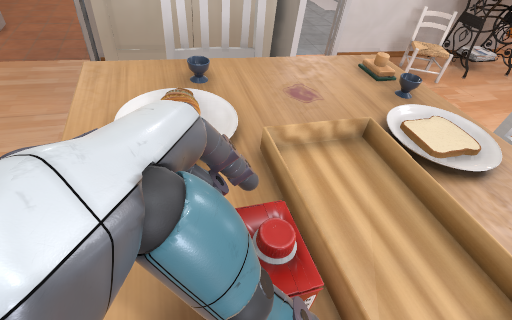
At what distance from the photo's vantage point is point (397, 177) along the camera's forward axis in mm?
451

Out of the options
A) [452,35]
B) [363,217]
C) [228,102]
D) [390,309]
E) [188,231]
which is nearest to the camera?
[188,231]

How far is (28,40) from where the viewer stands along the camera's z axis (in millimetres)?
2383

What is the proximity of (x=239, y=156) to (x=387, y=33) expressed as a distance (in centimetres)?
311.5

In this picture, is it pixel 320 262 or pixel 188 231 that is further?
pixel 320 262

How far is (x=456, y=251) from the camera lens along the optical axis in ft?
1.18

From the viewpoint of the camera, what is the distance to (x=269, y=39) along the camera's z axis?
184.2cm

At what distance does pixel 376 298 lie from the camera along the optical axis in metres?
0.30

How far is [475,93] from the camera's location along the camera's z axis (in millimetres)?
2528

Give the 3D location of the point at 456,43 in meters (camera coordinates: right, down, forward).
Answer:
(2.177, -1.265, 3.123)

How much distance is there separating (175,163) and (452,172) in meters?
0.52

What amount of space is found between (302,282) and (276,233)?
0.04 metres

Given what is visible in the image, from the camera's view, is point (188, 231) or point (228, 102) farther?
point (228, 102)

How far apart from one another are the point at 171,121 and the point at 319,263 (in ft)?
0.85

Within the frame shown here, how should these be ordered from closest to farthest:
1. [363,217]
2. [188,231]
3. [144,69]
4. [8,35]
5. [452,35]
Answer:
[188,231] → [363,217] → [144,69] → [8,35] → [452,35]

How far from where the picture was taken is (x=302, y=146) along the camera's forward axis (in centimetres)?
48.5

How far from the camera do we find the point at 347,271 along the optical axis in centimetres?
32.4

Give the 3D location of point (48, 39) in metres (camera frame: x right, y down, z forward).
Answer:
(-1.758, -1.021, 2.437)

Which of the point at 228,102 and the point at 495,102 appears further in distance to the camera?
the point at 495,102

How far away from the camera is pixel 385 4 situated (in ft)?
8.43

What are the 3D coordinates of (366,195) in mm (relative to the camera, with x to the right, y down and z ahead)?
(159, 51, 415)

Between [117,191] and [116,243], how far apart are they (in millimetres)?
15

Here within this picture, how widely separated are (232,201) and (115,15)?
1.56 meters
